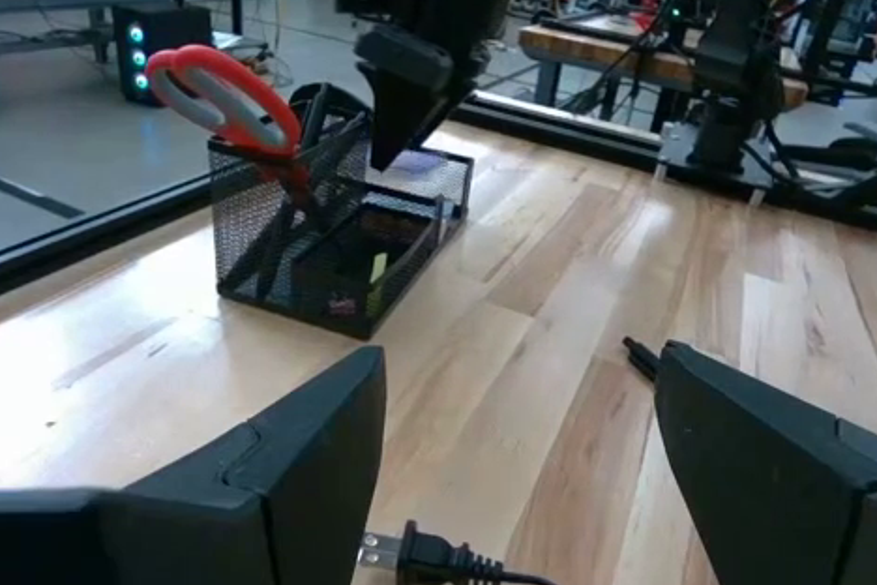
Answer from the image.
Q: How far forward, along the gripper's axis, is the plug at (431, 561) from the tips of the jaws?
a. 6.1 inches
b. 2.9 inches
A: b
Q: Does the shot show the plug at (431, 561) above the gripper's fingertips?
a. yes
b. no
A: b
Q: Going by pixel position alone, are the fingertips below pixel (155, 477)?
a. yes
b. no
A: b
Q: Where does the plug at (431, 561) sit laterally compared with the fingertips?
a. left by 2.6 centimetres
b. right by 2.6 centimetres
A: a
